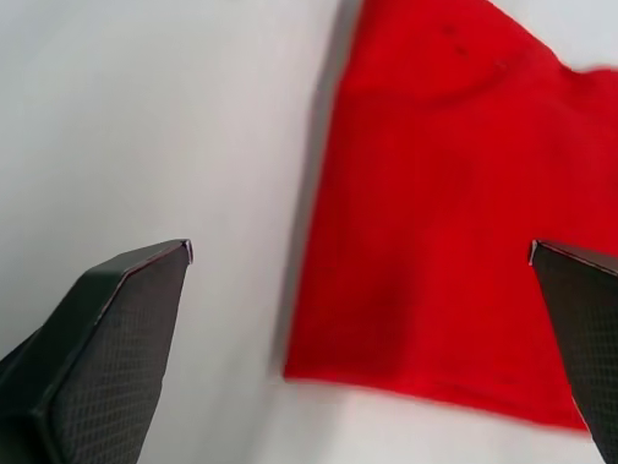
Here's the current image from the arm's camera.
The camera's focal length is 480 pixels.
- viewer distance to pixel column 296, row 332 (centimetres): 13
- viewer distance to pixel column 322, row 462 (centimetres): 12
- viewer distance to pixel column 222, row 0 (centimetres): 16
